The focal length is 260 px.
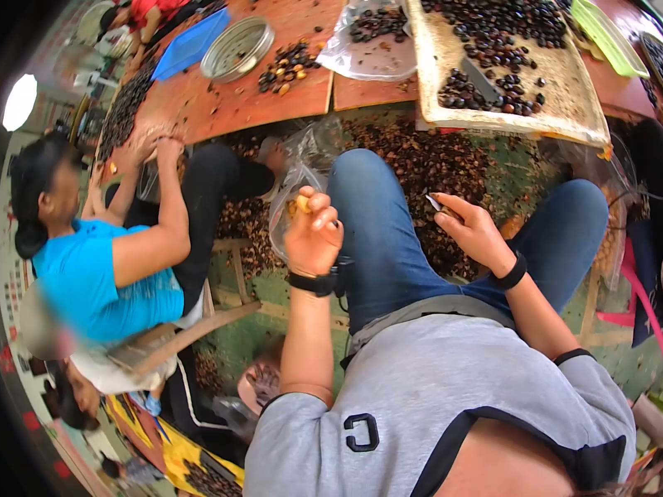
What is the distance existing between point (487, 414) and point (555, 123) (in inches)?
21.20

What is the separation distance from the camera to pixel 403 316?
39.7 cm

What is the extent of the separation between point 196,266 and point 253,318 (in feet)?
1.584

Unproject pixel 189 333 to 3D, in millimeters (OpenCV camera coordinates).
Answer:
(-456, 261, 682)

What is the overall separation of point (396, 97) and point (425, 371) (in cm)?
50.0

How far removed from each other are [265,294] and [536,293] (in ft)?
3.050

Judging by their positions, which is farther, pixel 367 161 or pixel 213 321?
pixel 213 321

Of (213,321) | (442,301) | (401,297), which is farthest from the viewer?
(213,321)

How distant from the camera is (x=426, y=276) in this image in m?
0.459

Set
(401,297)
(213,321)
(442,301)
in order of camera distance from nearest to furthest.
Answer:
(442,301)
(401,297)
(213,321)

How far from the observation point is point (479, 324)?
0.301m

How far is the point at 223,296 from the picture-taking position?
1084mm

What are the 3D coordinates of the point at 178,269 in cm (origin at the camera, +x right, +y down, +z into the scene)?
(-41.3, 5.4, 59.2)

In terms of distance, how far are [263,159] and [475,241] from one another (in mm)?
826

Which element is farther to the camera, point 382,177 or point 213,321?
point 213,321

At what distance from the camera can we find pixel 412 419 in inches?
7.01

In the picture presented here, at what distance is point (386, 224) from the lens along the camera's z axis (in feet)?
1.421

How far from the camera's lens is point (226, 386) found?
1128 millimetres

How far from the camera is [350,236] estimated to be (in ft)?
1.448

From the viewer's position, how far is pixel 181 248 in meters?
0.474

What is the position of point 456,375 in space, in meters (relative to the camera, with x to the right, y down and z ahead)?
(0.117, 0.125, 0.203)

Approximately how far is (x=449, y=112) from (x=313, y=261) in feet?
1.177

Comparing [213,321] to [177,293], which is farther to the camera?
[213,321]
